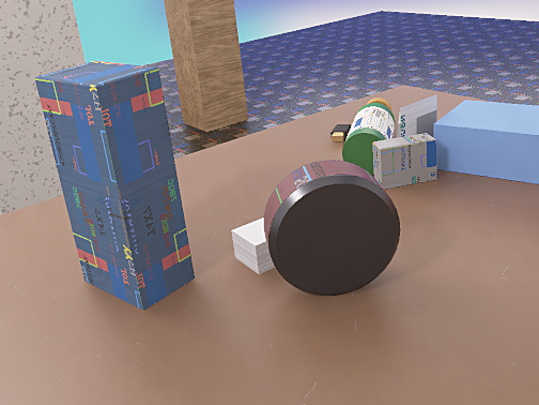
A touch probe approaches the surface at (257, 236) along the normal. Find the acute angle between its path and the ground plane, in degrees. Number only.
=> 90
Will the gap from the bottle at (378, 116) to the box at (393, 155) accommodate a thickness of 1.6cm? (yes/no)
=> No.
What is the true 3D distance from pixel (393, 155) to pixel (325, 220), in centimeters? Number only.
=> 18.1
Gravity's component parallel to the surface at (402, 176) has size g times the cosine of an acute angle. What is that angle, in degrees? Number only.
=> 0
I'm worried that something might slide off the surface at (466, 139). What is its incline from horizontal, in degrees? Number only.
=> 90
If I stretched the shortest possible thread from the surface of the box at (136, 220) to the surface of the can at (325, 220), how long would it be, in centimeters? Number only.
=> 5.7
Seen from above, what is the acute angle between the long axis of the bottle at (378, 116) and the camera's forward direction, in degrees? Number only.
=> 17
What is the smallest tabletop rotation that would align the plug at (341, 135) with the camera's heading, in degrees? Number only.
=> 22
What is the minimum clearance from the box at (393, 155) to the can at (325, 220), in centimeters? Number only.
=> 12.4
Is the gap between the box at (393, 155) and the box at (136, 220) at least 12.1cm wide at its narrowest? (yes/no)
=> Yes.
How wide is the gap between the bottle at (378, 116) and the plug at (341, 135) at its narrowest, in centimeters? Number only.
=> 1.2
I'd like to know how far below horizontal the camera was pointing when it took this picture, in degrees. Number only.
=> 25
